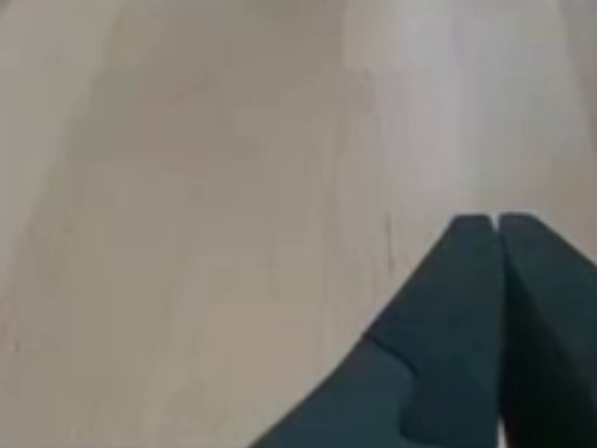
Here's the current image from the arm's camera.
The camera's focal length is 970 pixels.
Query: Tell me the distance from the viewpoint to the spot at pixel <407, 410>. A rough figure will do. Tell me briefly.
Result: About 3 in from the camera.
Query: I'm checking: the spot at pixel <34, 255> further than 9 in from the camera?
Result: yes
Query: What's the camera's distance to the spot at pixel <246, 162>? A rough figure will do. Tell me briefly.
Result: 14 in.
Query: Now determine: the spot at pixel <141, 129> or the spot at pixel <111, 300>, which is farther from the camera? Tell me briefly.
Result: My answer is the spot at pixel <141, 129>.
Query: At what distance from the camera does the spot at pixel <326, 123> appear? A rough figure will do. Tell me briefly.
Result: It's about 14 in away.
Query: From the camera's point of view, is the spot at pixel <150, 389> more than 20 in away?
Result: no
